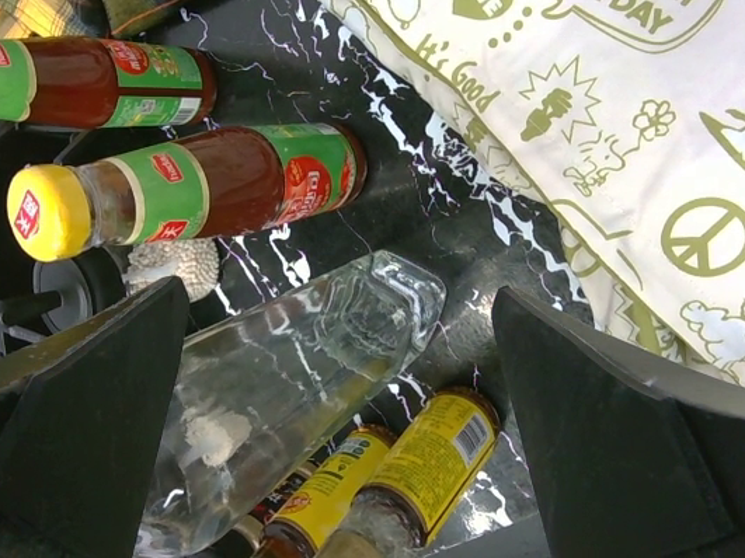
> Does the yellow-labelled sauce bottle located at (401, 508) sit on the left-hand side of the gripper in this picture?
nope
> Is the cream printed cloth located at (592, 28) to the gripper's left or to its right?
right
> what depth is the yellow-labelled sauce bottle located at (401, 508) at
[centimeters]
23.1 centimeters
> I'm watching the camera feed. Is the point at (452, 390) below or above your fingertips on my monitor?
below
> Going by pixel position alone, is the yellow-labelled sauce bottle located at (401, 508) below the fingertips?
yep
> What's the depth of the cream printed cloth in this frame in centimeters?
21.1 centimeters
